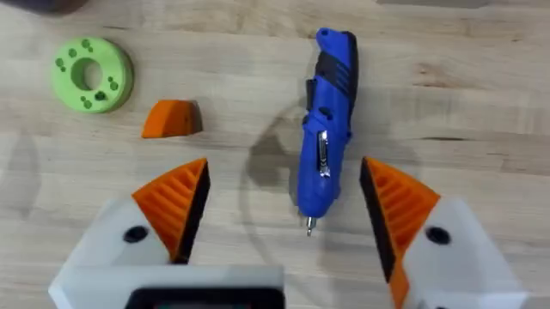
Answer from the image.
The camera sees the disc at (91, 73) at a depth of 37.6cm.
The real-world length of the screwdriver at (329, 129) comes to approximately 19.7cm.
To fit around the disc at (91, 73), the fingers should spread 9.1cm.
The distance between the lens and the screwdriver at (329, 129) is 32.6cm.
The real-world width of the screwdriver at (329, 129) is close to 5.3cm.
